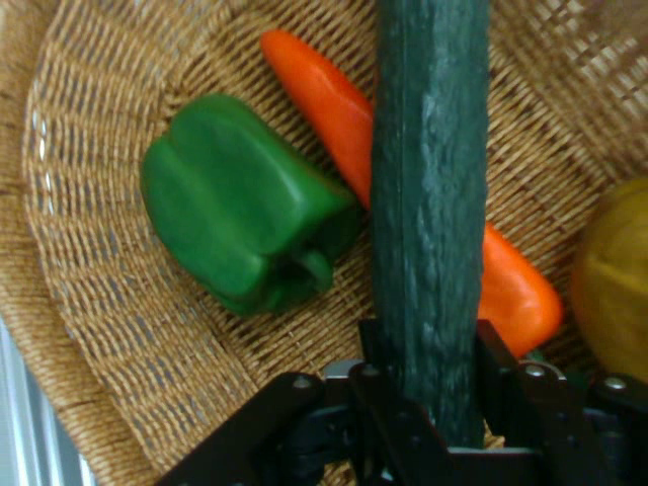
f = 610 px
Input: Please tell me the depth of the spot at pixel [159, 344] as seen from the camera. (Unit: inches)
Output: Maybe 11.1 in.
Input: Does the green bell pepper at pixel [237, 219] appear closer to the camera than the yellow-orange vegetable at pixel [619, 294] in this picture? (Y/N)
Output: N.
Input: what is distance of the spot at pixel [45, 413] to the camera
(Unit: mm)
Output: Around 333 mm.
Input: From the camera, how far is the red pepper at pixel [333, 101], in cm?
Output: 25.7 cm from the camera.
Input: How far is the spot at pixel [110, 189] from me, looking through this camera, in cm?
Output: The camera is 30.0 cm from the spot at pixel [110, 189].
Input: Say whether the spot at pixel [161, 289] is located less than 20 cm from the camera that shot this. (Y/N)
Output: N.
